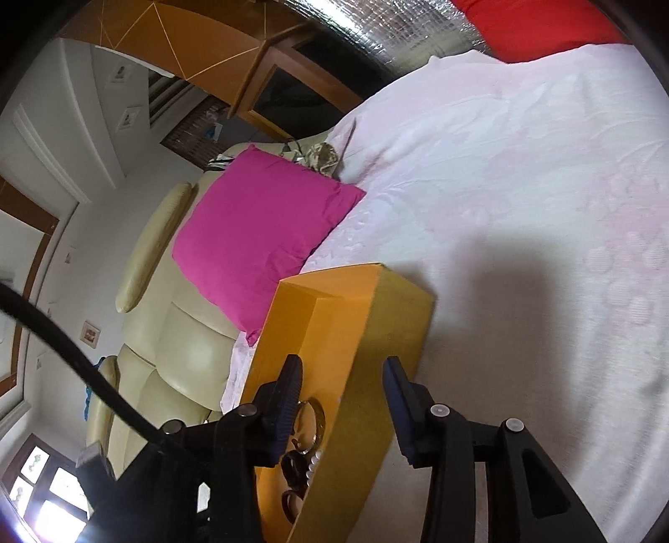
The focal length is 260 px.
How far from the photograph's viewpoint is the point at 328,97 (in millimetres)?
659

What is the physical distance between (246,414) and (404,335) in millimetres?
129

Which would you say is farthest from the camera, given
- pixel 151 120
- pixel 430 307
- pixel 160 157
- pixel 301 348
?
pixel 160 157

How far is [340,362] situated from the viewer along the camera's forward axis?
0.258m

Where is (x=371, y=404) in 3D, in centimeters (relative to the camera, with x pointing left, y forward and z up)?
(-2.2, 16.0, -7.3)

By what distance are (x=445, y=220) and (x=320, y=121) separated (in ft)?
2.598

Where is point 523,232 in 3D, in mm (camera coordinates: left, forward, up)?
(-144, 159, 48)

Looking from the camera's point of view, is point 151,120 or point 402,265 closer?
point 402,265

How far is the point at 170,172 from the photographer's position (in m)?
3.266

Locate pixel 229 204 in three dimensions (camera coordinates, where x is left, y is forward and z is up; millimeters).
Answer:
(238, 504, 199)

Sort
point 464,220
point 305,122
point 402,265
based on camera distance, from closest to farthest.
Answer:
point 464,220 < point 402,265 < point 305,122

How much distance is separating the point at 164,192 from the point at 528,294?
4.618 meters

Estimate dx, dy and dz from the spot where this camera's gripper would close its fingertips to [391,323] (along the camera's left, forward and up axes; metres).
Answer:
(-0.035, 0.041, 0.017)

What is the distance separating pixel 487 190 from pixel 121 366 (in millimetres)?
1209

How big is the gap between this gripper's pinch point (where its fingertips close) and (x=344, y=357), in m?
0.130

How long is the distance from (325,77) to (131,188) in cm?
419.2

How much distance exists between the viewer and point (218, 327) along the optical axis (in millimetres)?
593

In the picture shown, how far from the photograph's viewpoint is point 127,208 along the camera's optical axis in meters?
2.920

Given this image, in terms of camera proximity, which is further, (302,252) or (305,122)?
(305,122)

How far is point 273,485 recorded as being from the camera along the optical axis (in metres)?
0.259

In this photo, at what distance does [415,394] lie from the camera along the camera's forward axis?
0.086 meters

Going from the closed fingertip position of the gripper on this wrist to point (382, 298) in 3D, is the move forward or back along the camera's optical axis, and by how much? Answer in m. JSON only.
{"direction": "forward", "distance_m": 0.036}

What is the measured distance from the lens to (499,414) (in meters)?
0.122

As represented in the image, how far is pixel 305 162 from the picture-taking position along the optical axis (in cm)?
55.6

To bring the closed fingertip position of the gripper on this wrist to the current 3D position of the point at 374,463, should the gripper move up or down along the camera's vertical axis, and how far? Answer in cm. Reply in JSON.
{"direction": "down", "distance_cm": 8.9}

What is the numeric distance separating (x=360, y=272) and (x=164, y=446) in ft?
0.554
